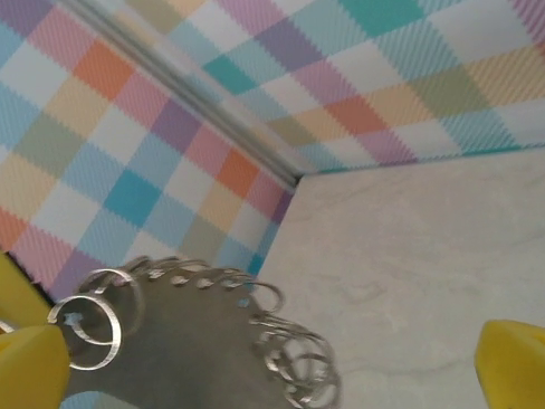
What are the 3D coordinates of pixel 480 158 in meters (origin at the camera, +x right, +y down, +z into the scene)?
(0.323, -0.072, 0.682)

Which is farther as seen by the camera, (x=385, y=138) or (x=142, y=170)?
(x=142, y=170)

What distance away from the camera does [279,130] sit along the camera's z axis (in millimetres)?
912

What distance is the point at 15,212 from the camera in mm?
713

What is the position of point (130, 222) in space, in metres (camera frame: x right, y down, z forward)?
(-0.270, 0.034, 0.829)

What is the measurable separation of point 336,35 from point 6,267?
0.561 m

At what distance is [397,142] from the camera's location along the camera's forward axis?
780 millimetres

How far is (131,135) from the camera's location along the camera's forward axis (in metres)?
0.834

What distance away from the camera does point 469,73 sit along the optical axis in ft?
1.880

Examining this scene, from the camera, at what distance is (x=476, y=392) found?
507 millimetres

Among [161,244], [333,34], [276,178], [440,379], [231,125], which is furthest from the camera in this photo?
[276,178]

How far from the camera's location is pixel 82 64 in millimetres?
779

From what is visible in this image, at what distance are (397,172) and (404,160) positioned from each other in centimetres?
3.7

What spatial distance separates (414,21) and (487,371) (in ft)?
1.747

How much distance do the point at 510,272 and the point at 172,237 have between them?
59.5 centimetres

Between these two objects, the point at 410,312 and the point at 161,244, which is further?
the point at 161,244

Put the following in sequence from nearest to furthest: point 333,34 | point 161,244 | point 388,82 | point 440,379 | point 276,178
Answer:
point 440,379
point 333,34
point 388,82
point 161,244
point 276,178

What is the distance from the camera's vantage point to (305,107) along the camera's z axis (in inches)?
31.54

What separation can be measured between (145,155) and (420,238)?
1.725 feet

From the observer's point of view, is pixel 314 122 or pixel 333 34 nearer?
pixel 333 34

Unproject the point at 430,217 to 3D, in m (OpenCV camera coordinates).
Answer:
(0.246, 0.019, 0.689)

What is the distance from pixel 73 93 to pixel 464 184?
0.681 m

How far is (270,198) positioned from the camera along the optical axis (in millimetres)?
1041
